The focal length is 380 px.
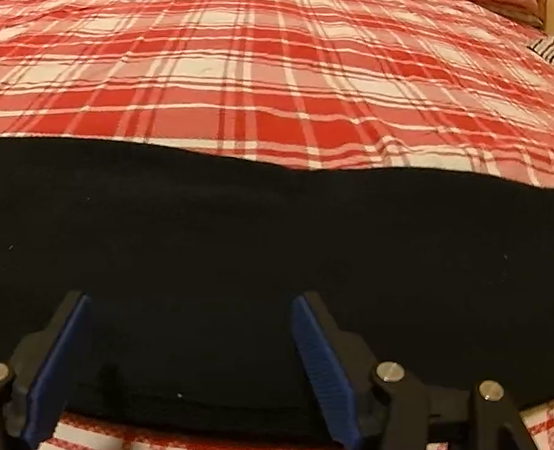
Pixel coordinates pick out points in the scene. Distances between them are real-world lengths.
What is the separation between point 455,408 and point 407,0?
87.6 cm

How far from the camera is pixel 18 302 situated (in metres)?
0.130

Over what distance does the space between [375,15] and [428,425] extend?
0.629m

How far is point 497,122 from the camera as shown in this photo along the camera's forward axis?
0.300 metres

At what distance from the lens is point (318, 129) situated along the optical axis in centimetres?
25.5

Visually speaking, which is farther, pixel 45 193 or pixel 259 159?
pixel 259 159

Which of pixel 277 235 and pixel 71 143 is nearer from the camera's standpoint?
pixel 277 235

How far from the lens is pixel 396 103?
302 millimetres

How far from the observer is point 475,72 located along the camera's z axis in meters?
0.417

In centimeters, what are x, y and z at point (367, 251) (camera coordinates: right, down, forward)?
(4.1, 1.2, 16.8)

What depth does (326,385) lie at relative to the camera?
0.285 feet

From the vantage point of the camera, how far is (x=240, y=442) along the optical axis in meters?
0.117

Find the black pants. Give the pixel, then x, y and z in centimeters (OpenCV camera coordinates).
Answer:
(201, 249), at (-3.3, 1.1, 16.1)

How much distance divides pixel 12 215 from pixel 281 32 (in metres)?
0.365

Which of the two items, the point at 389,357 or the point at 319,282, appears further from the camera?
the point at 319,282

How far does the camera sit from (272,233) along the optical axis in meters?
0.171

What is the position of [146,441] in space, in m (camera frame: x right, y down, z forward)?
(-0.043, 0.082, 0.117)

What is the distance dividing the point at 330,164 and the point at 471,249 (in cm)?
10.0

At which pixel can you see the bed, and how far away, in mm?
(232, 66), 323 mm
